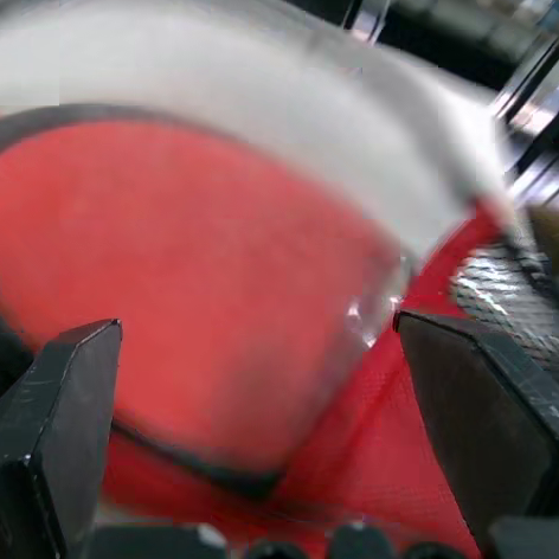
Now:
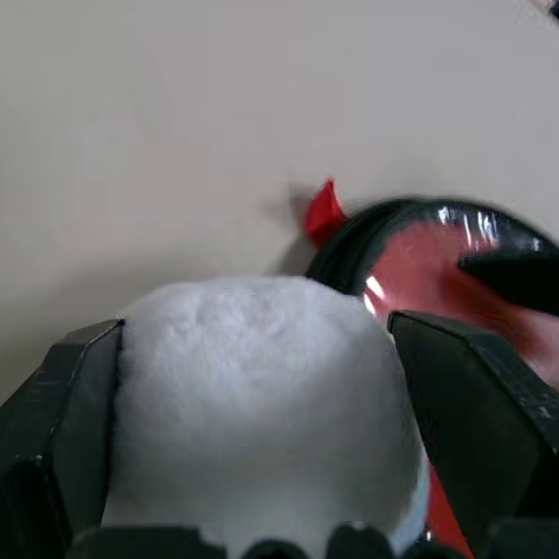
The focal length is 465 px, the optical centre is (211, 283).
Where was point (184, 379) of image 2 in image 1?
out of view
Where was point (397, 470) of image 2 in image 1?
moved
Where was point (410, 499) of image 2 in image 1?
moved
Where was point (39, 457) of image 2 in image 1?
on the gripper
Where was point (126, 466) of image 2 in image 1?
moved
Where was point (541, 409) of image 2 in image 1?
on the gripper
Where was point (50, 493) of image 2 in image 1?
on the gripper
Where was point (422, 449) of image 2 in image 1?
on the gripper
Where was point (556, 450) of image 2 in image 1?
on the gripper
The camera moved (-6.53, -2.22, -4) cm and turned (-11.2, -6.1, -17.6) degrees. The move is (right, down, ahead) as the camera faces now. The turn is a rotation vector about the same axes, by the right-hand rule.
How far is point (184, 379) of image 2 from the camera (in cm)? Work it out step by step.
Same point in image 1: out of view, so can't triangulate
Depth ≈ 8.3 cm
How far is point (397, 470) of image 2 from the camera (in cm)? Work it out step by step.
Same point in image 1: it moved, so can't triangulate
Depth ≈ 8.3 cm
